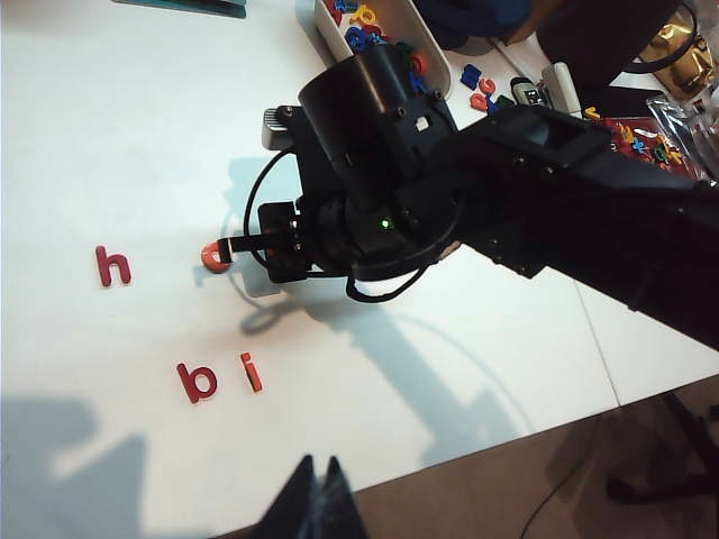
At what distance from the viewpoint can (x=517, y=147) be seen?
21.1 cm

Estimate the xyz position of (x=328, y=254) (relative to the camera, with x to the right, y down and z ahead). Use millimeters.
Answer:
(-28, -11, 348)

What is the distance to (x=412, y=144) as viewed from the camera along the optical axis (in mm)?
259

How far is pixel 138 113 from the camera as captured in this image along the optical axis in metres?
0.451

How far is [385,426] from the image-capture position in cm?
44.8

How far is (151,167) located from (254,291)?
138 millimetres

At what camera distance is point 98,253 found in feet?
1.288

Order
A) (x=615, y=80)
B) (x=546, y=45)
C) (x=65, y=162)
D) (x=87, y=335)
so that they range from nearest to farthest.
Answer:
(x=87, y=335), (x=65, y=162), (x=546, y=45), (x=615, y=80)

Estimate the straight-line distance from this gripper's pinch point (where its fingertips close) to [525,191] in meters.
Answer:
0.156

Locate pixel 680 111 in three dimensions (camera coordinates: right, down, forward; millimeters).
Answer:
(529, -271, 871)

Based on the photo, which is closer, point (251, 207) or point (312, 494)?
point (312, 494)

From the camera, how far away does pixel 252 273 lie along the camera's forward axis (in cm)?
44.5

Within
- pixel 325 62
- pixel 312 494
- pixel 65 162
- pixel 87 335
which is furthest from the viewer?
pixel 325 62

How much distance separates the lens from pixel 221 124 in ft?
1.587

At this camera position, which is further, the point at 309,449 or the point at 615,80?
the point at 615,80

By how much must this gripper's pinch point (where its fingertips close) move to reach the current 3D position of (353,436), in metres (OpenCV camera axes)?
(-0.004, 0.102, 0.338)

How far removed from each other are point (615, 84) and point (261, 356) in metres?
0.721

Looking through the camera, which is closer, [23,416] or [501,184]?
[501,184]

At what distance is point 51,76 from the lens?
0.429m

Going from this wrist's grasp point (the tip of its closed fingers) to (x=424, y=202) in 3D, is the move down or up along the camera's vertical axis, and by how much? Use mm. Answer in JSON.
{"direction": "up", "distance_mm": 71}

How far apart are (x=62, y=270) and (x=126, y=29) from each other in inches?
9.51

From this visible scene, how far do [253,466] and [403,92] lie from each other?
11.52 inches

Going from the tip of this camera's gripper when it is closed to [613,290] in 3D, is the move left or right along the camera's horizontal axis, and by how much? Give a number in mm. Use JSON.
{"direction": "right", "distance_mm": 108}

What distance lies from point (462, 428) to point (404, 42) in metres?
0.431

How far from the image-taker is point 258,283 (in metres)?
0.444

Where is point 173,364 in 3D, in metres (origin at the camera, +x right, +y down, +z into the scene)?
(-0.150, 0.072, 0.392)

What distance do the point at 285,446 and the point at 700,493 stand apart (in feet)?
4.780
